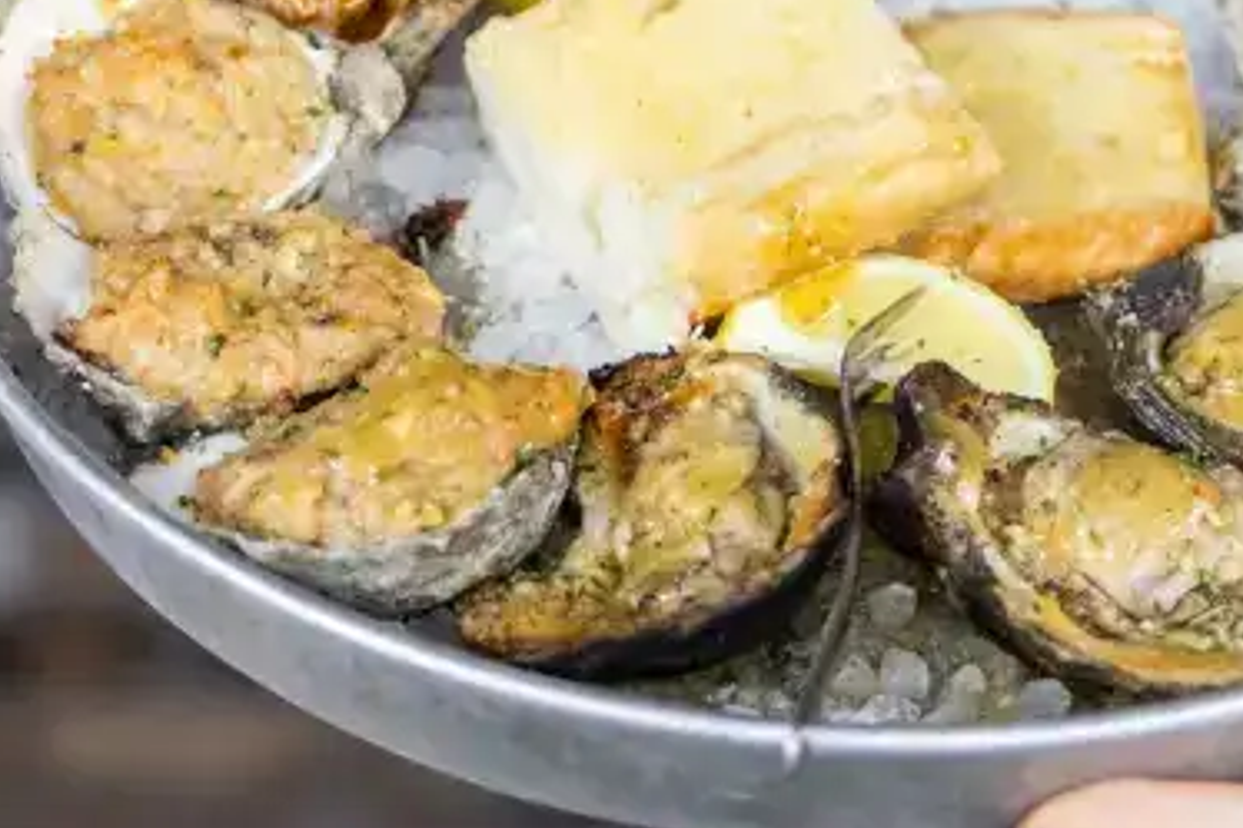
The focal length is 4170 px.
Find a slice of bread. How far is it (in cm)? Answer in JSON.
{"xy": [722, 114], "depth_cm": 77.4}
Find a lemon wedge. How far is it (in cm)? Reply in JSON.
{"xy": [912, 337], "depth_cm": 76.8}
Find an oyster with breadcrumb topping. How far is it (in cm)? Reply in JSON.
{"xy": [157, 98], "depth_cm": 77.8}
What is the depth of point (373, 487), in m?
0.73
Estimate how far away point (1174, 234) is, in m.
0.80
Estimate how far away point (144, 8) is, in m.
0.79
